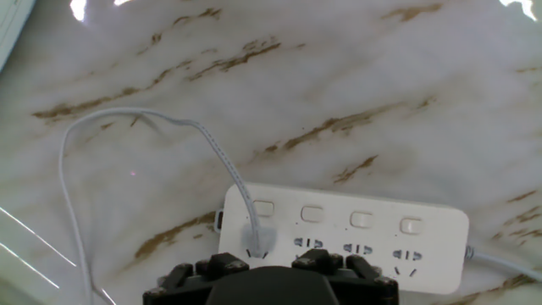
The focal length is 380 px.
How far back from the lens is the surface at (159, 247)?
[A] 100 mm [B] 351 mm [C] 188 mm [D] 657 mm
B

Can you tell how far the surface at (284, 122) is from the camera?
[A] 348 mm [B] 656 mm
A

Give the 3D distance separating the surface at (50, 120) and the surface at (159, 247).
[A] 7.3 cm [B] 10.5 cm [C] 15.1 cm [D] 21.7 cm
C

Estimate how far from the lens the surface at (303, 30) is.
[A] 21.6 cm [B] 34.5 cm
B

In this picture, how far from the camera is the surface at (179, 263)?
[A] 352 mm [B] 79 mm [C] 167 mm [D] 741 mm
A

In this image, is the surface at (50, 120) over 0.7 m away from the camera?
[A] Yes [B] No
B

